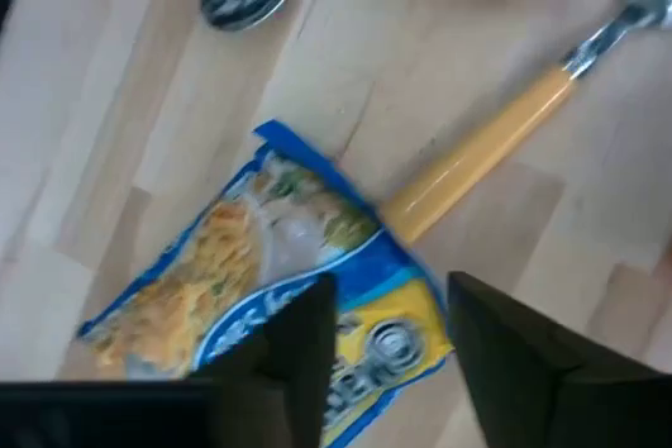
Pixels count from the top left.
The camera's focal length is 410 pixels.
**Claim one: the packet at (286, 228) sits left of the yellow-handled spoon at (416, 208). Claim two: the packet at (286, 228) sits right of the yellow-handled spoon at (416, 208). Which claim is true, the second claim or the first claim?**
the first claim

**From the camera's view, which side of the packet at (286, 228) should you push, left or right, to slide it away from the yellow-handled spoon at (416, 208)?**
right

